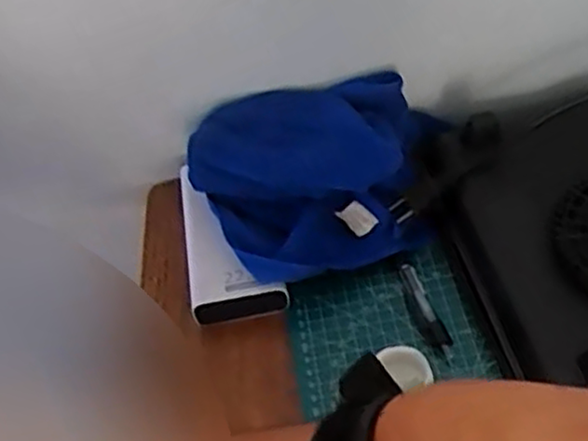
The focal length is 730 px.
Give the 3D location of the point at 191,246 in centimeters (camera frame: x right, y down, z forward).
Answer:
(-7.6, 2.0, 56.0)

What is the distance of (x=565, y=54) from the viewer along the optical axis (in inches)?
22.96

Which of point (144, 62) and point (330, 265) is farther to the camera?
point (330, 265)

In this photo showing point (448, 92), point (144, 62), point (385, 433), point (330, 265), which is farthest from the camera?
point (448, 92)

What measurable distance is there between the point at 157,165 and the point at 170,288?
117 millimetres

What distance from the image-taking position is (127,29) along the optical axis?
43.0 centimetres

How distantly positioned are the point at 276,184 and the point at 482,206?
153mm

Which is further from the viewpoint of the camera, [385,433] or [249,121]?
[249,121]

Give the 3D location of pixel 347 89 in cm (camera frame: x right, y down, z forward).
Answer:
(4.1, -10.0, 56.0)

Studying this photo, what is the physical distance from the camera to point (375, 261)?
532 millimetres

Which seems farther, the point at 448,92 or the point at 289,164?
the point at 448,92

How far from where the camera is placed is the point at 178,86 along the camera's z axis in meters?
0.528

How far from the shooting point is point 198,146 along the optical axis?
55.9 cm

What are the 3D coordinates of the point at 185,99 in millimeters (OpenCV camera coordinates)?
(-78, -89, 552)

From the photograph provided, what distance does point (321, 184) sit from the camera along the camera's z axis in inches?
21.27

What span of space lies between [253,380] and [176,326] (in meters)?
0.079

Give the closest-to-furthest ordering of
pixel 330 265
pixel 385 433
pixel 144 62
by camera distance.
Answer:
pixel 385 433, pixel 144 62, pixel 330 265

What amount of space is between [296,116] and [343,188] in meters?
0.065

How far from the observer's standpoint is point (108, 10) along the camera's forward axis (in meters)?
0.398

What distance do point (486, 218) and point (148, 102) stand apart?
0.843 feet

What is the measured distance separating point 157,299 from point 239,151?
12.9 centimetres

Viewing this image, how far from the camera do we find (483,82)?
0.593 metres

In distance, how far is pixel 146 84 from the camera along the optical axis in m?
0.507
